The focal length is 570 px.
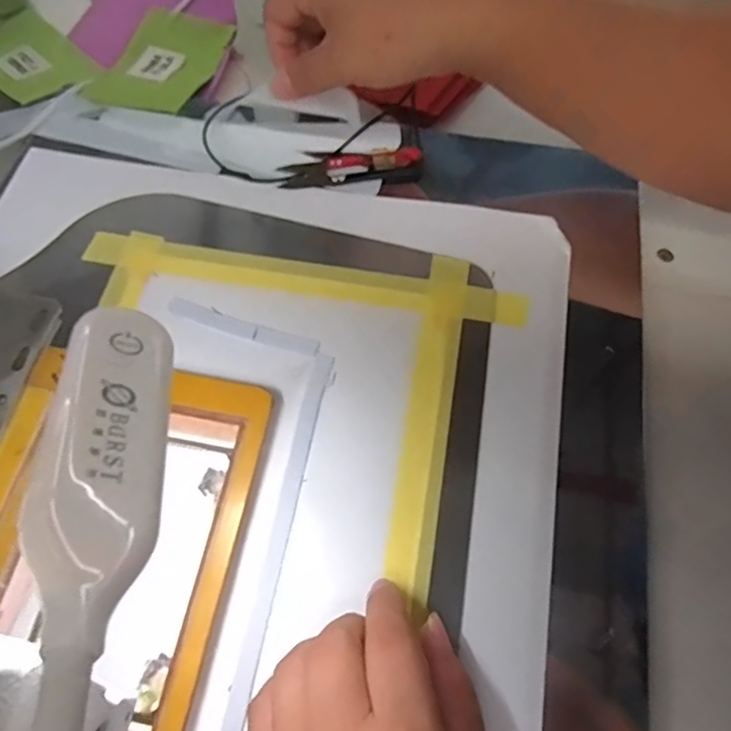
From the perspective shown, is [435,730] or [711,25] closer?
[435,730]

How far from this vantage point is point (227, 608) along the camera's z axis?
295mm

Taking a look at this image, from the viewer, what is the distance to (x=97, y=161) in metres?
0.422

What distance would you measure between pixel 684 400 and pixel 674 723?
179 millimetres

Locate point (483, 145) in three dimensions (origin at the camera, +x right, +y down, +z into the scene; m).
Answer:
(0.092, -0.172, 0.446)

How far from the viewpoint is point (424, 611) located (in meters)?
0.295

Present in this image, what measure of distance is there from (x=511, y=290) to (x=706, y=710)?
0.828 feet

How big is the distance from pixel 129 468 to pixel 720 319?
39.4cm

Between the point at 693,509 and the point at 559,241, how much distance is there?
186 mm

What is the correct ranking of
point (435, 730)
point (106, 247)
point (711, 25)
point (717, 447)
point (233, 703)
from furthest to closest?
point (106, 247) > point (717, 447) > point (711, 25) > point (233, 703) > point (435, 730)

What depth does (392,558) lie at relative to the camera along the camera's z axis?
305mm

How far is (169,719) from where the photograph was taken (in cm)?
26.1

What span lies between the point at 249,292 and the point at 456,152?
0.201 m

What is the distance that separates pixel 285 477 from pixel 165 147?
0.271 metres

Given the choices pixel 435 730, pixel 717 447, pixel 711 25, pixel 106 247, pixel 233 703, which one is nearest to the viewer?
pixel 435 730

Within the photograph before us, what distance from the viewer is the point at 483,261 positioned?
0.383 meters

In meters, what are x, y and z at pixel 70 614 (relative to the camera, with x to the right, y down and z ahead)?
(-0.058, 0.049, 0.112)

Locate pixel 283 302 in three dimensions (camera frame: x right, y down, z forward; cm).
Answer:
(-5.3, -4.1, 37.0)

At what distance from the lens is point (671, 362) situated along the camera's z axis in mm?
368

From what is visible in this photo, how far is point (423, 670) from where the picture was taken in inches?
9.01

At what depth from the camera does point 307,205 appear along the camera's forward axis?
40.4cm

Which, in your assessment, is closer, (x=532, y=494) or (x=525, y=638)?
(x=525, y=638)

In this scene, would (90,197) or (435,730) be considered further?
(90,197)
